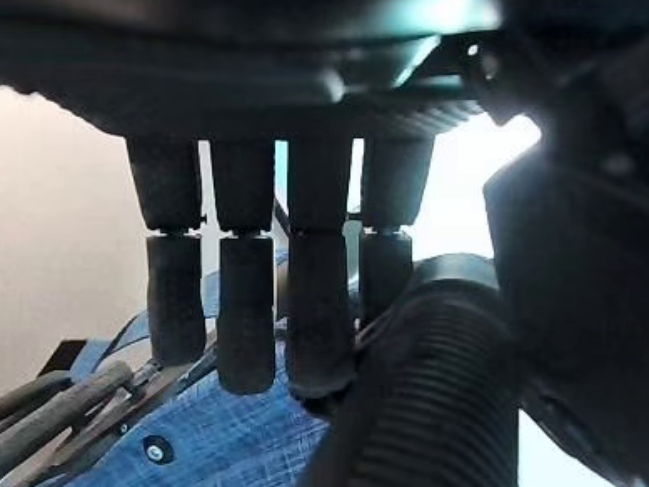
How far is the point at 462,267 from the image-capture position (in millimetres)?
101

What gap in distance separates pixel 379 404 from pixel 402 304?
0.04 m

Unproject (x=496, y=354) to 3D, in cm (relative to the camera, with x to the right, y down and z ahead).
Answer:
(2.6, 1.7, 7.7)

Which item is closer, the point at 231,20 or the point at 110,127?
the point at 231,20

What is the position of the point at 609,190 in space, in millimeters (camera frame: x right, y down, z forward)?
(30, -5, 57)

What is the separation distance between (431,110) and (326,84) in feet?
0.09

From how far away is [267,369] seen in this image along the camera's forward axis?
0.13 m

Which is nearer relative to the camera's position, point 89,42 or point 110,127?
point 89,42

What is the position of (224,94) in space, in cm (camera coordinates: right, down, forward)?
(-1.3, -1.9, 6.8)

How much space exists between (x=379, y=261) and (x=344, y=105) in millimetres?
50

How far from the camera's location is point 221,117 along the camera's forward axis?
0.267 ft

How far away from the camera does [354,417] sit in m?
0.06

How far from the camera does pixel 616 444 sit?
0.07 metres

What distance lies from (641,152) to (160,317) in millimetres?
115

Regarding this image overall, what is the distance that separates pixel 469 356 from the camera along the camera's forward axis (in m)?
0.07

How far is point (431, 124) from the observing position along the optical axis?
9.5 cm

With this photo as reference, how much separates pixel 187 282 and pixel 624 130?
4.30 inches

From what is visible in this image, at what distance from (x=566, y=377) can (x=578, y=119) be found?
0.116ft

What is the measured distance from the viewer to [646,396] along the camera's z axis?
0.210ft

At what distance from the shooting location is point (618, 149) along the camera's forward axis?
2.26 inches
